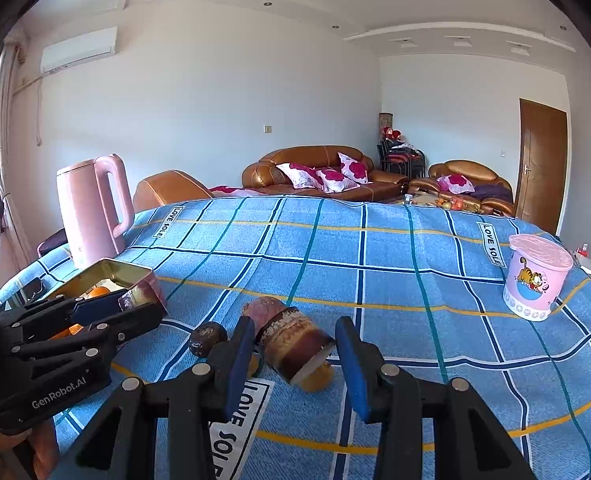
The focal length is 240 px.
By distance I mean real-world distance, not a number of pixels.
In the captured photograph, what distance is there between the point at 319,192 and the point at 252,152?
3.224 feet

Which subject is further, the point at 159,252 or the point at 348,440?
the point at 159,252

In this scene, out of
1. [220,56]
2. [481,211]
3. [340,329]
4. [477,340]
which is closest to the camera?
[340,329]

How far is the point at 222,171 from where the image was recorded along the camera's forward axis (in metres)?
2.475

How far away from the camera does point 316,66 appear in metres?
2.820

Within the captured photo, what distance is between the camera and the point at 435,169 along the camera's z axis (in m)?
3.194

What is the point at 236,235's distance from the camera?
15.87 inches

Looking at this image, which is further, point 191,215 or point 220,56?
point 220,56

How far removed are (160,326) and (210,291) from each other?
7.9 centimetres

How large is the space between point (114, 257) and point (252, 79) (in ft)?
8.919

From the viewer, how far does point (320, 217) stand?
406 millimetres

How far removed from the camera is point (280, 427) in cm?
13.1

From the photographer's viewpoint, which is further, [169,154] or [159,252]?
[169,154]

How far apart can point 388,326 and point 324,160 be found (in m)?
2.921

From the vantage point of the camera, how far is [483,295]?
0.797 ft

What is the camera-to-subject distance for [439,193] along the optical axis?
8.628ft

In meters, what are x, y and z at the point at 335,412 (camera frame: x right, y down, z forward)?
(0.029, 0.122, 0.139)

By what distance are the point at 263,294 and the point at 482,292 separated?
0.288m

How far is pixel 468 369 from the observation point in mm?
146

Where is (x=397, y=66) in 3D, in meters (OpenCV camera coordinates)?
(1.846, -3.221, 3.347)

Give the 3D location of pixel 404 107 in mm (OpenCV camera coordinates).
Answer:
(1930, -2401, 3565)

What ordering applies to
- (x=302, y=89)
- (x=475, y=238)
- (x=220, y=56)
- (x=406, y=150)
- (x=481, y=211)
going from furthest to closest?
(x=406, y=150), (x=302, y=89), (x=220, y=56), (x=481, y=211), (x=475, y=238)

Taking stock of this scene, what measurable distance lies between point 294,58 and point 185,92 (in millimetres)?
1556
